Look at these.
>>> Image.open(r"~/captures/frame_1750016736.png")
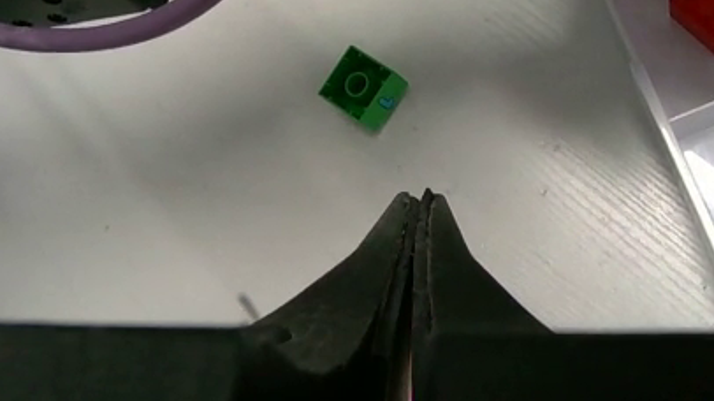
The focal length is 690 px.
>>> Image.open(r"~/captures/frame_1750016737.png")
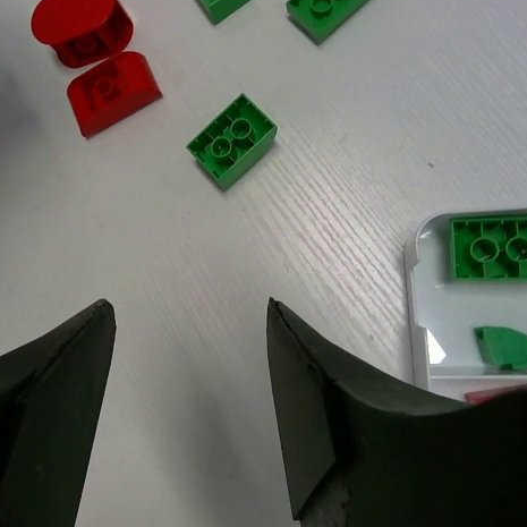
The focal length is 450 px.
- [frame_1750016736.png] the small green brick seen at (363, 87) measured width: 3.9 centimetres
